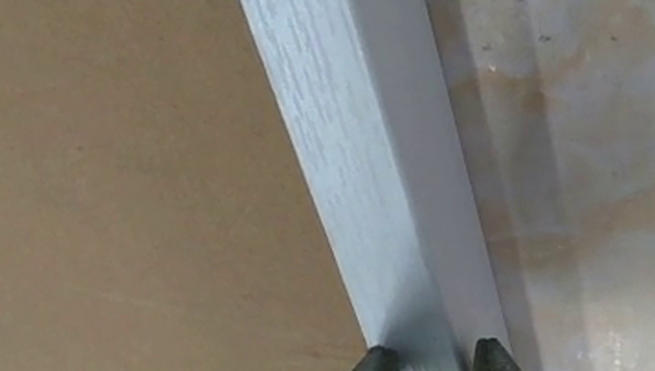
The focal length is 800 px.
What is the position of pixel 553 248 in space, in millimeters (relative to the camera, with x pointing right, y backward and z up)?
(44, -150, -12)

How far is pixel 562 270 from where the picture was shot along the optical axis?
0.498ft

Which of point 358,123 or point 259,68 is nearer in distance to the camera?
point 358,123

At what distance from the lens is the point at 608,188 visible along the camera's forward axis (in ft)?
0.45

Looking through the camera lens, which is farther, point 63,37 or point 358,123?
point 63,37

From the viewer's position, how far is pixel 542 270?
0.504 ft

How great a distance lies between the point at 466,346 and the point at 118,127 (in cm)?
8.1

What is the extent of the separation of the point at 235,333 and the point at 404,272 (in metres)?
0.07

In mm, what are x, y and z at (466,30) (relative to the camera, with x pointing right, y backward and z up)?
(24, -135, 26)

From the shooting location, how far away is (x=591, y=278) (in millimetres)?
150

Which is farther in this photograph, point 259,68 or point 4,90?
point 4,90

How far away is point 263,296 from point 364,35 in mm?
79

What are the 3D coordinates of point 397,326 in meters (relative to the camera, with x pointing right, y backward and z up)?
(0.013, -0.143, -0.026)

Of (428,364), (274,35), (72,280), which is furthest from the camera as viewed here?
(72,280)

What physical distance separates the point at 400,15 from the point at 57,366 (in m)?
0.14

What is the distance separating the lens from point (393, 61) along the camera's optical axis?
0.12 metres

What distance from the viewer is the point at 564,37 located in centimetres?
12.8

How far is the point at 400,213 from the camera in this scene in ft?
0.42

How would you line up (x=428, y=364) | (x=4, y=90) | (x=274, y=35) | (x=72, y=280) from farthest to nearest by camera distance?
1. (x=72, y=280)
2. (x=4, y=90)
3. (x=428, y=364)
4. (x=274, y=35)

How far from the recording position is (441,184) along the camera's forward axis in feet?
0.45

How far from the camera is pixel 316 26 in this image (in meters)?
0.12

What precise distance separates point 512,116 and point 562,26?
0.02 m
